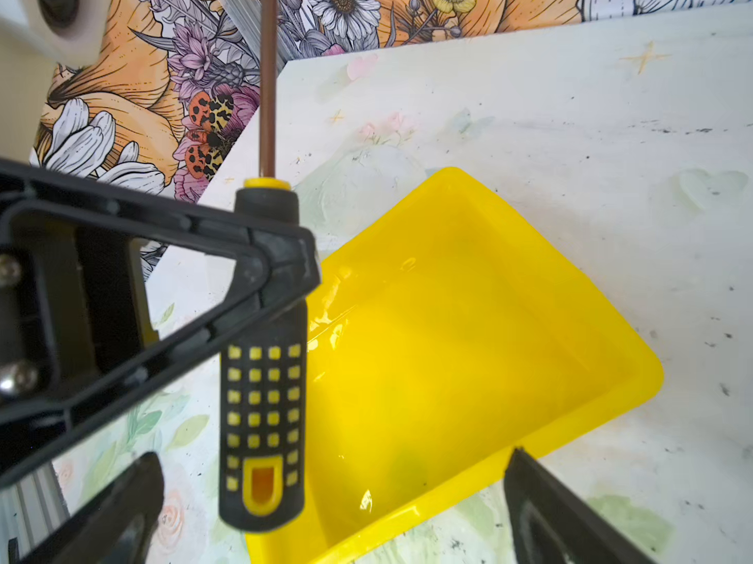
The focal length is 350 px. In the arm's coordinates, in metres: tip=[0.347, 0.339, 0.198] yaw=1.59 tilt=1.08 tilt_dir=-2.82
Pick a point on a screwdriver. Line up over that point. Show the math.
Screwdriver: at (262, 417)
Going straight down, the gripper lands at: (455, 478)
Offset right in the picture ≈ -0.012 m
Offset up in the picture ≈ 0.009 m
Picture right, in the arm's axes = (cos(yaw), sin(yaw)) = (cos(1.59), sin(1.59)) = (-0.019, 1.000)
Picture up, in the arm's axes = (-sin(yaw), cos(yaw)) = (-1.000, -0.019)
Move = offset right * picture right + offset up * picture up = -0.012 * (-0.019, 1.000) + 0.009 * (-1.000, -0.019) = (-0.009, -0.012) m
Target = tip + move = (0.347, 0.339) + (-0.009, -0.012) = (0.338, 0.327) m
Length of the move = sqrt((-0.009)^2 + (-0.012)^2) = 0.015 m
Lined up already (within 0.02 m)? 0.015 < 0.02, so yes
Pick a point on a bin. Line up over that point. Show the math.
Bin: at (463, 347)
Going straight down, the gripper lands at: (455, 478)
Offset right in the picture ≈ 0.010 m
Offset up in the picture ≈ 0.085 m
Picture right, in the arm's axes = (cos(yaw), sin(yaw)) = (cos(1.59), sin(1.59)) = (-0.019, 1.000)
Picture up, in the arm's axes = (-sin(yaw), cos(yaw)) = (-1.000, -0.019)
Move = offset right * picture right + offset up * picture up = 0.010 * (-0.019, 1.000) + 0.085 * (-1.000, -0.019) = (-0.085, 0.008) m
Target = tip + move = (0.347, 0.339) + (-0.085, 0.008) = (0.262, 0.347) m
Length of the move = sqrt((-0.085)^2 + 0.008^2) = 0.085 m
Lined up already (within 0.02 m)? 0.085 >= 0.02, so no
